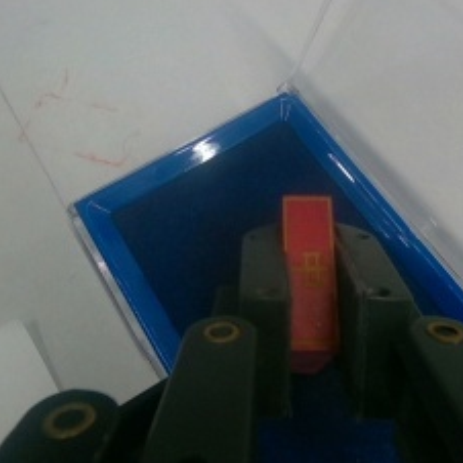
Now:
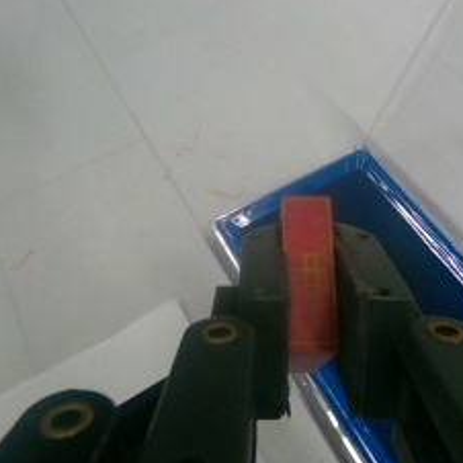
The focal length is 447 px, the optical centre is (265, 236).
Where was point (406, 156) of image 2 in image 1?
[352, 100]
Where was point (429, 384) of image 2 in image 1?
on the gripper
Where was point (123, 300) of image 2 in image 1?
out of view
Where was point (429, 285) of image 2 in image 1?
hidden
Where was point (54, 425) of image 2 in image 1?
on the gripper
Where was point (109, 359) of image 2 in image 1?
out of view
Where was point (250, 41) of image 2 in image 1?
out of view
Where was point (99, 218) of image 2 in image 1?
out of view
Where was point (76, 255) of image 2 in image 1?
out of view
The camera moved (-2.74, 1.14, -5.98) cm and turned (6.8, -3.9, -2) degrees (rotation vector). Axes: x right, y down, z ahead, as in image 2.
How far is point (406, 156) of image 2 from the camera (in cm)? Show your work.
Same point in image 1: (352, 100)
Lens distortion: small
With the camera's turn undone = (352, 100) rotated by (-6.8, 3.9, 2) degrees = (385, 158)
Disparity in x = 385 − 406 = -21 px
Pixels from centre = 385 − 265 = 120 px
Depth = (focal length × move right − pixels from centre × move ahead) / disparity = (447 × (-2.74) − 120 × (-5.98)) / (-21) = (-1224.78 − (-717.6)) / (-21) = -507.18 / (-21) = 24.2 cm
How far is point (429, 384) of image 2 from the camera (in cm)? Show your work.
Same point in image 1: it moves with the camera, so can't triangulate
Estimated depth ≈ 6.2 cm
